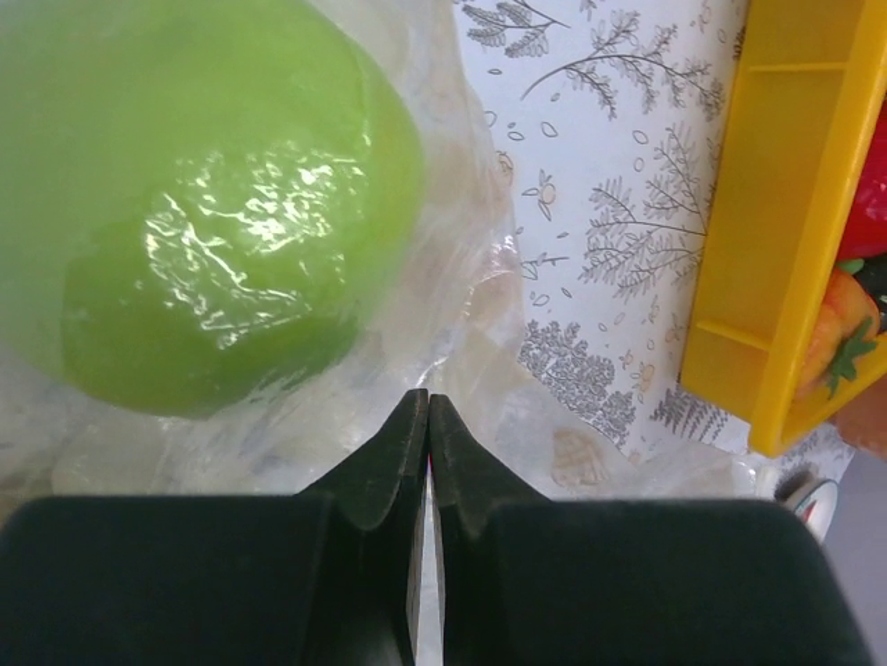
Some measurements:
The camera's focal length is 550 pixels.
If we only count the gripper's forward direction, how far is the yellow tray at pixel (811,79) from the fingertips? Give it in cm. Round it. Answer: roughly 14 cm
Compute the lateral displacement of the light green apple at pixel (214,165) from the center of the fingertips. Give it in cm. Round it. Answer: left 3 cm
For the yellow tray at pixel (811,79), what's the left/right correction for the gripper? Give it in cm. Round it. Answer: right 16 cm
